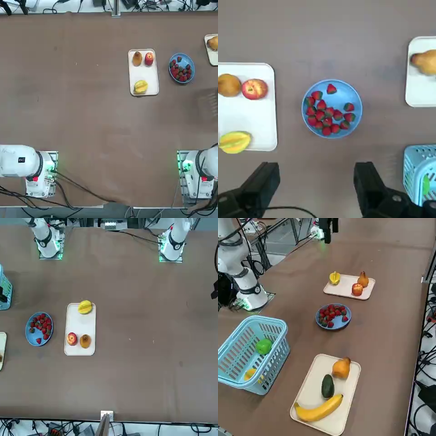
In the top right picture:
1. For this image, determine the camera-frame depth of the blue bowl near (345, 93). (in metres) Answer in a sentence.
The distance between the lens and the blue bowl near (345, 93) is 0.584 m.
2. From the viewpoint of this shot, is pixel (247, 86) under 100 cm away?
yes
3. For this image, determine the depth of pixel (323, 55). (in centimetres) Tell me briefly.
Pixel (323, 55) is at a depth of 56.9 cm.
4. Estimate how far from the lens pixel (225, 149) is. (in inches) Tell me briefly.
The depth of pixel (225, 149) is 23.4 in.
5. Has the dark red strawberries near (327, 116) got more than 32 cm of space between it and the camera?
yes
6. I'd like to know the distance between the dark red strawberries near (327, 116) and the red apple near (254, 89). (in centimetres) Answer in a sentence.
The real-world distance between the dark red strawberries near (327, 116) and the red apple near (254, 89) is approximately 24.3 cm.
